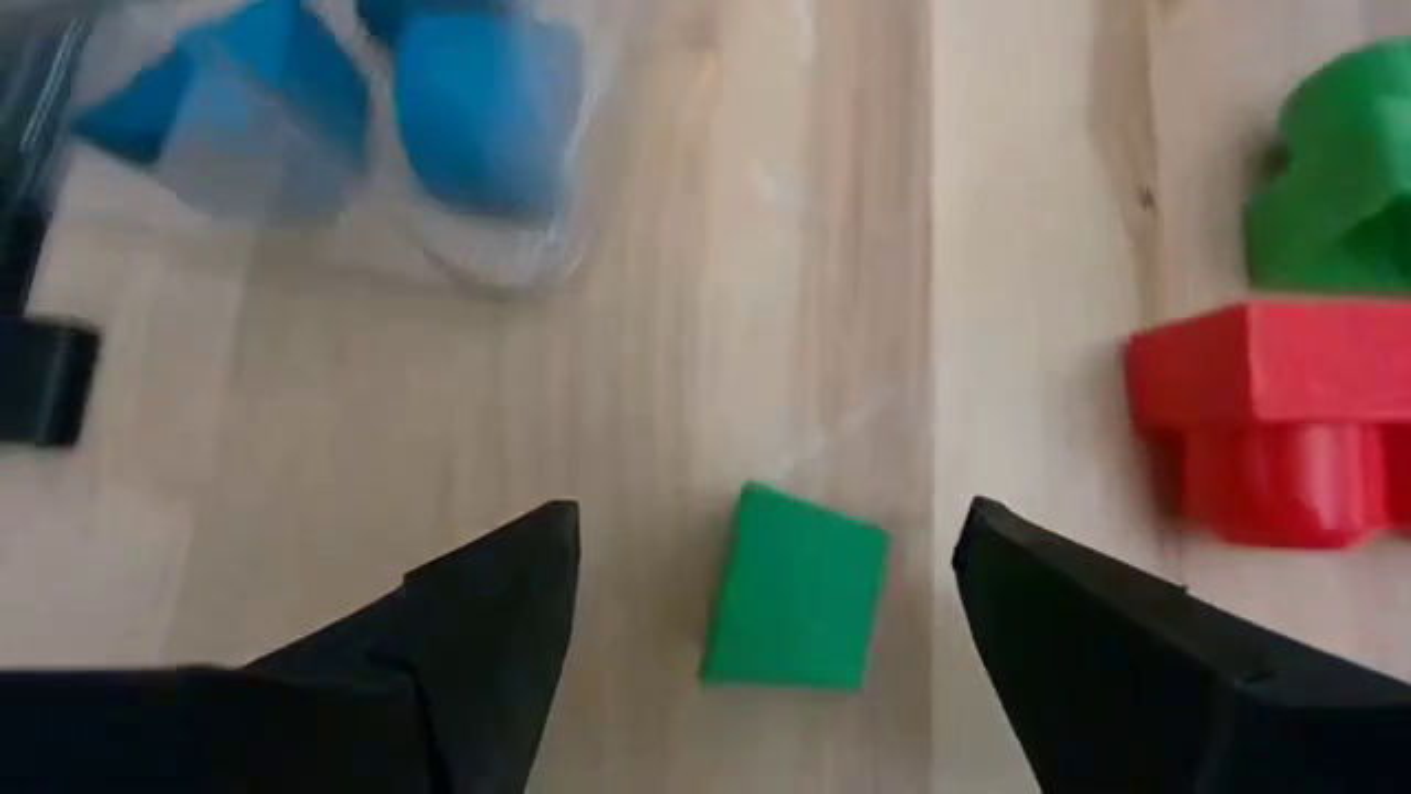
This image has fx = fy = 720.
Horizontally speaking, does the red block at (x=1279, y=420) need to move left or right to be in the middle of the image?
Left.
Is the small green block at (x=794, y=592) narrow enough for the fingers, given they open to 0.059 m? Reply YES or NO.
YES.
Which direction, right or left, gets the red block at (x=1279, y=420) over to the small green block at (x=794, y=592)?
Left.
For moving the red block at (x=1279, y=420) to the small green block at (x=794, y=592), state the direction in the image: up or down.
Down.
